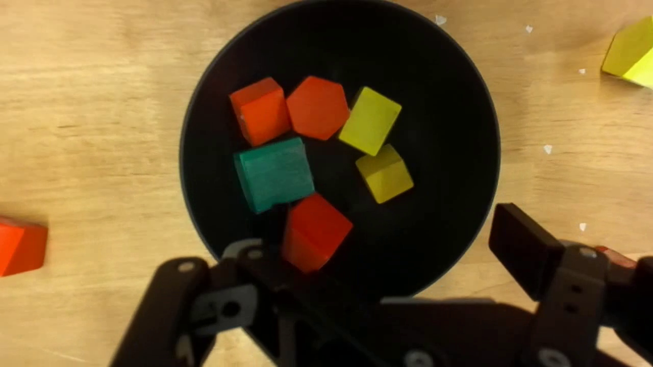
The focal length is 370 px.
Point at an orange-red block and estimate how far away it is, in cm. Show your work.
Position in the image: (22, 248)
Edge pixels: (24, 220), (24, 271)
Apparent size = 271 - 220 = 51 px
Physical size ≈ 3.3 cm
Depth = focal length · physical size / apparent size = 370 · 3.3 / 51 = 23.9 cm
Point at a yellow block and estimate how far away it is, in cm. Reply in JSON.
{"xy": [631, 56], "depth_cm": 24.3}
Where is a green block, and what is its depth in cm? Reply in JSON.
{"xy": [278, 173], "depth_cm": 22.9}
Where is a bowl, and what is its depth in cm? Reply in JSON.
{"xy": [451, 153], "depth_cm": 22.7}
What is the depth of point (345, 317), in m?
0.081
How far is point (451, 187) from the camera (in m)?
0.229
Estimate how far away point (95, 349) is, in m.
0.277
